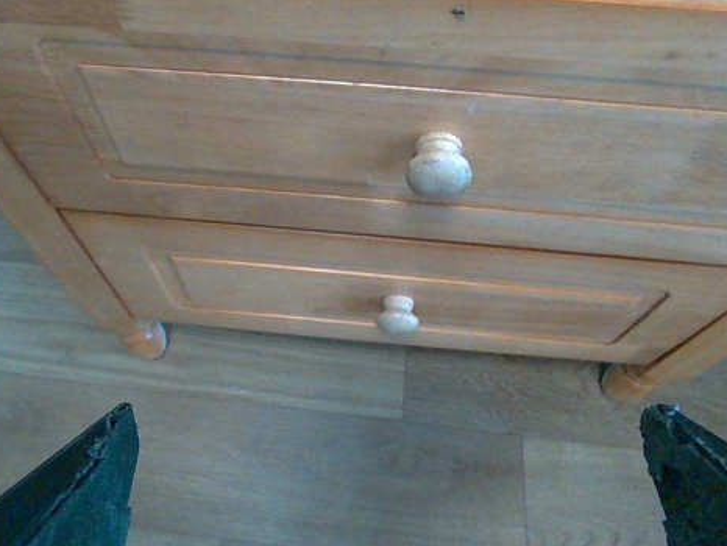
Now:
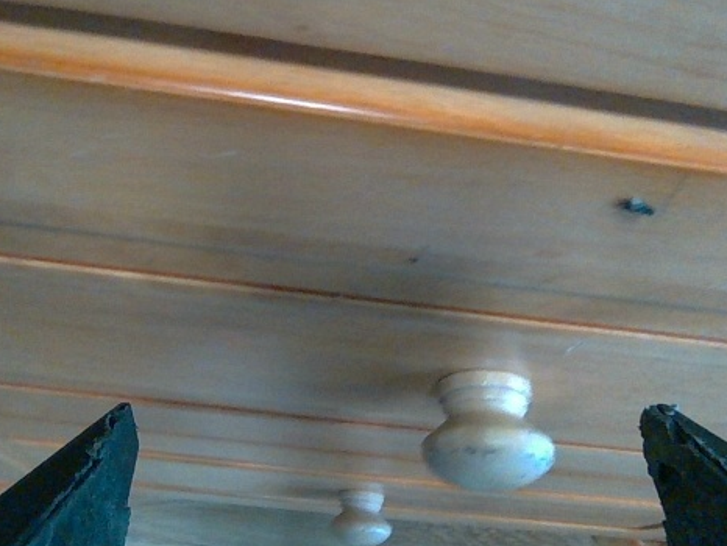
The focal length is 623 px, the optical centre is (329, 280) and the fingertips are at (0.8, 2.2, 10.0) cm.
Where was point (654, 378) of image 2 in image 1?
[520, 129]
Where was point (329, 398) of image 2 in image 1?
[360, 170]
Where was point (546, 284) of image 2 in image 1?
[442, 62]
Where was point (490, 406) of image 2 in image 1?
[436, 147]
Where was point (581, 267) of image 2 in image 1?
[452, 49]
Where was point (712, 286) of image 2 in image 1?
[511, 55]
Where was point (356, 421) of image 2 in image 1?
[380, 197]
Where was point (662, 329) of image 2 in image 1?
[508, 91]
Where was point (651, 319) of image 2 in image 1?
[499, 83]
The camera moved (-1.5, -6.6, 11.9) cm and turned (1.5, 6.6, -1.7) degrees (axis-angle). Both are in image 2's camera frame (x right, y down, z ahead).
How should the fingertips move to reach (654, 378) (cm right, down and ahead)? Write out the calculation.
Same point in image 1: (520, 129)
Lens distortion: small
Corrected for the turn = (520, 129) rotated by (-1.5, -6.6, 1.7) degrees = (447, 155)
Parallax in y = 155 − 378 = -223 px
Pixels from centre = 155 − 280 = -125 px
Depth = (focal length × move down − pixels from centre × move ahead) / parallax = (623 × (-6.6) − (-125) × 11.9) / (-223) = (-4111.8 − (-1487.5)) / (-223) = -2624.3 / (-223) = 11.8 cm
Right of the camera = (x − centre x) × depth / focal length = (654 − 329) × 11.8 / 623 = 6.2 cm
Down from the camera = (y − centre y) × depth / focal length = (378 − 280) × 11.8 / 623 = 1.9 cm
Offset = (right, down, depth) − fingertips = (6.2, 1.9, 11.8) − (0.8, 2.2, 10.0) = (5.4, -0.3, 1.8) cm
Between the fingers? no
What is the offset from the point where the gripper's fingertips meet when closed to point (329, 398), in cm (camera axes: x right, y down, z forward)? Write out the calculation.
Same point in image 1: (360, 170)
Lens distortion: small
Corrected for the turn = (360, 170) rotated by (-1.5, -6.6, 1.7) degrees = (291, 187)
Parallax in y = 187 − 398 = -211 px
Pixels from centre = 187 − 280 = -93 px
Depth = (focal length × move down − pixels from centre × move ahead) / parallax = (623 × (-6.6) − (-93) × 11.9) / (-211) = (-4111.8 − (-1106.7)) / (-211) = -3005.1 / (-211) = 14.2 cm
Right of the camera = (x − centre x) × depth / focal length = (329 − 329) × 14.2 / 623 = 0.0 cm
Down from the camera = (y − centre y) × depth / focal length = (398 − 280) × 14.2 / 623 = 2.7 cm
Offset = (right, down, depth) − fingertips = (0.0, 2.7, 14.2) − (0.8, 2.2, 10.0) = (-0.8, 0.5, 4.2) cm
Between the fingers? no
